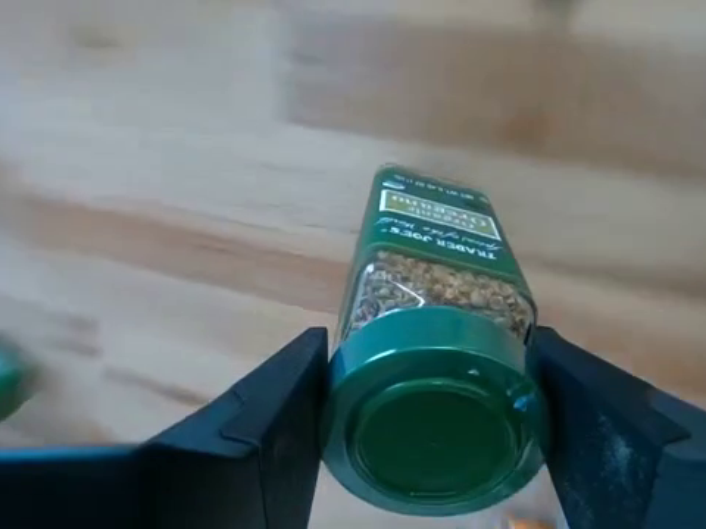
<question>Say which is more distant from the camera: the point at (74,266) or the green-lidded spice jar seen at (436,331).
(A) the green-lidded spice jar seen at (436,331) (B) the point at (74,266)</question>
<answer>B</answer>
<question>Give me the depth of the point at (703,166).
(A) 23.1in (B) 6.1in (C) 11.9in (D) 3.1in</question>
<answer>B</answer>
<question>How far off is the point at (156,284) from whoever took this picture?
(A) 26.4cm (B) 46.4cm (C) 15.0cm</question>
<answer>A</answer>
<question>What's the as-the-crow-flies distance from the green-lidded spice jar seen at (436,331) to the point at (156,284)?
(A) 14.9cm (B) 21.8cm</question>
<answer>B</answer>
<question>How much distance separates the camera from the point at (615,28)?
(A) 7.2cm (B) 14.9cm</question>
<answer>B</answer>
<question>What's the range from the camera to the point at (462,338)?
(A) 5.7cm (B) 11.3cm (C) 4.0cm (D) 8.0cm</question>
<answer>D</answer>
